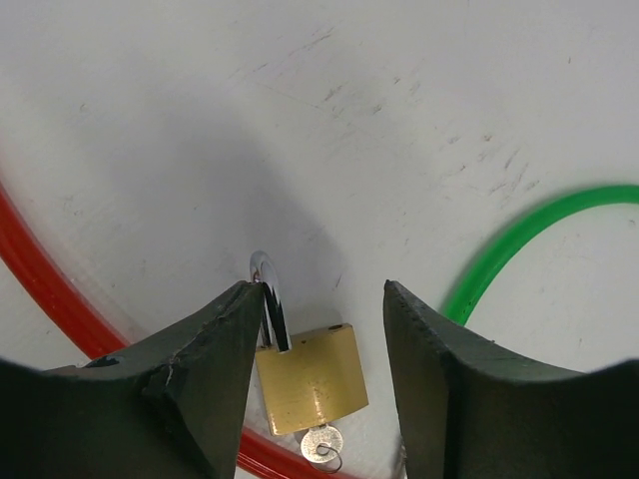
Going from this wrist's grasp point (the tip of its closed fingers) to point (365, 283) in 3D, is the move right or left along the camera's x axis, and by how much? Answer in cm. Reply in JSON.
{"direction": "right", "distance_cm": 2.3}

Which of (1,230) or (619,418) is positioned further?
(1,230)

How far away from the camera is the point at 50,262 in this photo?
163 mm

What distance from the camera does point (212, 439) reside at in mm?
89

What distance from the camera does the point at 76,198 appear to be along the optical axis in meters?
0.169

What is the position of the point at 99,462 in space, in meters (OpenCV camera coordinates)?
(-0.029, 0.029, 0.052)

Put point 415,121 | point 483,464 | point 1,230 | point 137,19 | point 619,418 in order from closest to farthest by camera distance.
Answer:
point 619,418, point 483,464, point 1,230, point 137,19, point 415,121

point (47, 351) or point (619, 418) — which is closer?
point (619, 418)

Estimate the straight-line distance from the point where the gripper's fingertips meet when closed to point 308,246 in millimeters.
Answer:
48

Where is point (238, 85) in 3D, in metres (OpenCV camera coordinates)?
(-0.040, -0.077, 0.189)

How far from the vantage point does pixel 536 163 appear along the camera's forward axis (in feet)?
0.764

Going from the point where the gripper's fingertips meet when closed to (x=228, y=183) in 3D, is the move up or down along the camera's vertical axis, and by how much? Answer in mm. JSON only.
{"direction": "up", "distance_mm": 47}

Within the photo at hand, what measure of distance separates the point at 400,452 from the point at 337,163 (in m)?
0.152

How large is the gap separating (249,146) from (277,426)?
0.130 metres

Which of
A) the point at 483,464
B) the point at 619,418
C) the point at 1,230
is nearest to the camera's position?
the point at 619,418

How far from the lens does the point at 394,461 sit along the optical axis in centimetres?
20.0

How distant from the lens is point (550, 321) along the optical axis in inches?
9.05

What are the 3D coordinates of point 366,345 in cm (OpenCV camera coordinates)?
(2.4, 5.2, 19.9)

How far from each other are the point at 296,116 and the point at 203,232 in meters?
0.073

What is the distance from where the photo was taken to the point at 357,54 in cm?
20.6

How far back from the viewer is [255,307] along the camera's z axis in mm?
139

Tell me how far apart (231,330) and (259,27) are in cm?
15.8

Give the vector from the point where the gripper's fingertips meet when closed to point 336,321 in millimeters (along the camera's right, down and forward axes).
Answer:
(8, 21, 46)

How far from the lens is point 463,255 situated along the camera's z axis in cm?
21.6

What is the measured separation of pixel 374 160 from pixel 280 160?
5.0 cm

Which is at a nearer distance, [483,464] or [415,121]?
[483,464]

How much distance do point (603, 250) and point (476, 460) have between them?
237 millimetres
